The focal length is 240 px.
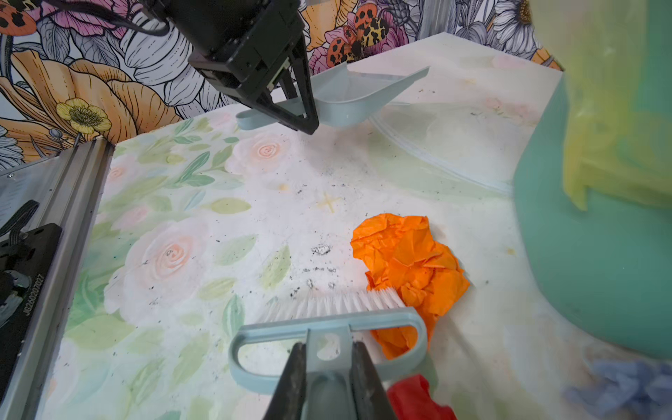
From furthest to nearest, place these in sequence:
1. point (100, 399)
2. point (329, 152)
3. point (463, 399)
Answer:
point (329, 152), point (100, 399), point (463, 399)

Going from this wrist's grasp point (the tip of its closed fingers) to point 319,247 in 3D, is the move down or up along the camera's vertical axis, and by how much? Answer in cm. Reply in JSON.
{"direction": "up", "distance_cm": 2.7}

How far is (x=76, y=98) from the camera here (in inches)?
15.25

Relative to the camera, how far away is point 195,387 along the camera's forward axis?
17.5cm

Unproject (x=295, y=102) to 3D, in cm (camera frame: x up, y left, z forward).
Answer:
(10.7, 3.2, 22.4)

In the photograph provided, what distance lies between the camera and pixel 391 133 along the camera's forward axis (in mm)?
329

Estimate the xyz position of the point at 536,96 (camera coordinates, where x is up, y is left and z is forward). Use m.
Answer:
(0.171, -0.300, 0.341)

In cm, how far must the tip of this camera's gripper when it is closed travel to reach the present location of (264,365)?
10.9

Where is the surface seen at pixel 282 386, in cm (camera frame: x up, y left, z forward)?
(-4.2, 1.3, 6.4)

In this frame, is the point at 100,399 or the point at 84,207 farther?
the point at 84,207

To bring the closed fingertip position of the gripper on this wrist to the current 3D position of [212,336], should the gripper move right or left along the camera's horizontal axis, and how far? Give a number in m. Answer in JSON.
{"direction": "left", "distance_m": 0.096}

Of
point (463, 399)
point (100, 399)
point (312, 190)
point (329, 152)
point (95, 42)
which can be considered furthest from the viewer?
point (95, 42)

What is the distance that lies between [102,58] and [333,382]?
1.795ft

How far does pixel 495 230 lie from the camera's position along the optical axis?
21.9 cm

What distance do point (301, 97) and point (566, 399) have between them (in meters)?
0.28

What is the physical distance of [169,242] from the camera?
0.860ft

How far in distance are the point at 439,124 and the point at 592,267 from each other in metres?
0.25

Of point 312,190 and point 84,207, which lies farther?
point 84,207

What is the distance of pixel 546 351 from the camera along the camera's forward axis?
161mm

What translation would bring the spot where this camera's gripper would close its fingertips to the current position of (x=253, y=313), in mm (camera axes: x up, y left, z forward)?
(-23, 64, 108)

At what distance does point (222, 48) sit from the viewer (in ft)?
0.52

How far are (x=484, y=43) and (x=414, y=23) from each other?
0.16 meters

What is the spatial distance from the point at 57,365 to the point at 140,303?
0.233ft

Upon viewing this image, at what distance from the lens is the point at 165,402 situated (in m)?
0.17

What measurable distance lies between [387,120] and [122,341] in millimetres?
385

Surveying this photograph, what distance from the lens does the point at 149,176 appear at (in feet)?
1.12

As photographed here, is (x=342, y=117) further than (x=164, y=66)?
No
